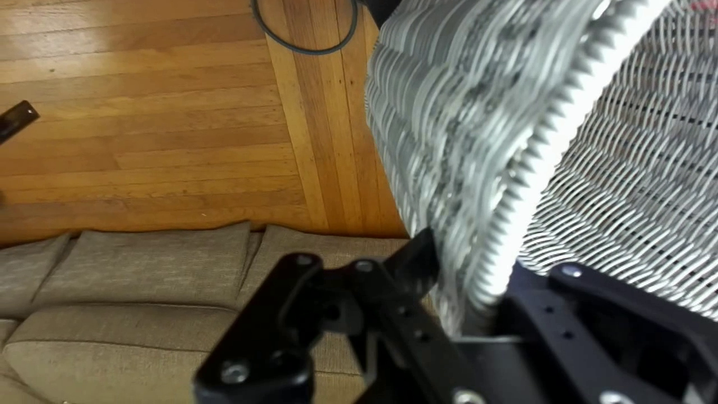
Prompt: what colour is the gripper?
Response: black

Prompt: How far is it from pixel (69, 137) over to the couch at (157, 270)? I need it in mm. Digits only.
Response: 423

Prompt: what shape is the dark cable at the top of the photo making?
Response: it hangs in a curved u-shaped loop.

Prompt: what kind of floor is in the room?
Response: a wooden plank floor

Prompt: How far is pixel (305, 83) from pixel (625, 387)? I need it in mm. Digits only.
Response: 968

